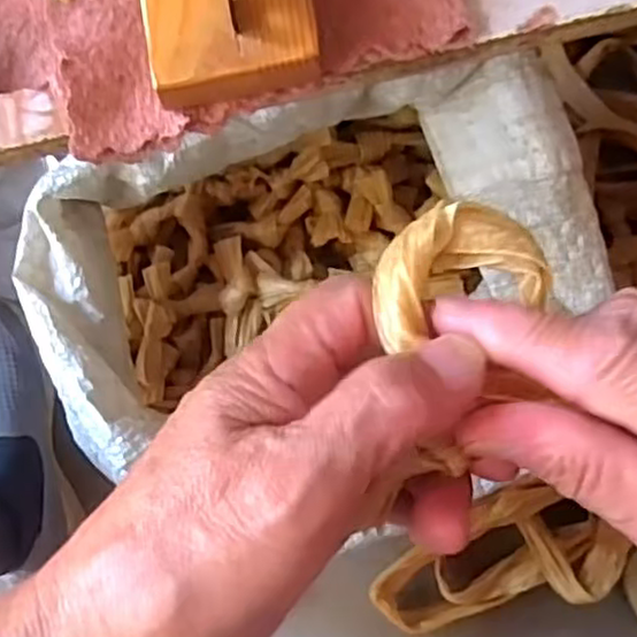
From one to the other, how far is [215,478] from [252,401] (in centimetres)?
2.5

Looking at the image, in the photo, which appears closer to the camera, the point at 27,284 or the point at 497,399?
the point at 497,399

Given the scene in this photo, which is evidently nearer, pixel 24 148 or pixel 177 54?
pixel 177 54

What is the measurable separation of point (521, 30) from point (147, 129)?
0.366 ft

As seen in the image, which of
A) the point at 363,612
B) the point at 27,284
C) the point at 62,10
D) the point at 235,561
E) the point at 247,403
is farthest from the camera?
the point at 363,612

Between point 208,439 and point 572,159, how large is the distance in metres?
0.285

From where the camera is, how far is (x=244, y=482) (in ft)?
0.622

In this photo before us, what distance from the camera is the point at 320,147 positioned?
51.6cm

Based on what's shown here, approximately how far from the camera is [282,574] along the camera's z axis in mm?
187

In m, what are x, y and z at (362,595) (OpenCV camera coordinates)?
(0.036, 0.235, 0.666)

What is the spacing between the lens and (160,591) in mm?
183

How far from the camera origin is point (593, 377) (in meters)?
0.195

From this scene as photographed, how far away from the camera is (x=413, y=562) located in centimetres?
64.7

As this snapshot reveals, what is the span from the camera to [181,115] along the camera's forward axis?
230 mm

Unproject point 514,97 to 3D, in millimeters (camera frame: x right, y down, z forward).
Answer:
(96, -110, 409)

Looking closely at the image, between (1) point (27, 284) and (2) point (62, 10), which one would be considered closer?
(2) point (62, 10)

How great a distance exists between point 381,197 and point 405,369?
0.330 meters

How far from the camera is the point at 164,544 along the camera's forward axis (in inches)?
7.40

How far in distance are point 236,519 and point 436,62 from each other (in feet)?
0.478

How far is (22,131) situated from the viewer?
233 mm

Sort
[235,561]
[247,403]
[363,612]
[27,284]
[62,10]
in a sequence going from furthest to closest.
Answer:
[363,612], [27,284], [62,10], [247,403], [235,561]

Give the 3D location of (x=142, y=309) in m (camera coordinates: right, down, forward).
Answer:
(-0.120, -0.006, 0.521)

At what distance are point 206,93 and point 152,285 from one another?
30.9 centimetres
